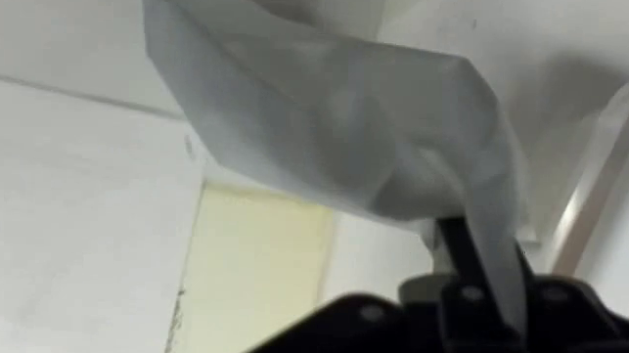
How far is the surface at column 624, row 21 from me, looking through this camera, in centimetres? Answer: It's roughly 35.4 centimeters from the lens.
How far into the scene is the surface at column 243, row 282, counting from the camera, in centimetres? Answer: That's 32.8 centimeters.
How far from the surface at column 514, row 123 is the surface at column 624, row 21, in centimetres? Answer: I get 7.5 centimeters.
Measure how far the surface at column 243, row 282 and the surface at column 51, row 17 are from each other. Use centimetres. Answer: ~13.9 centimeters
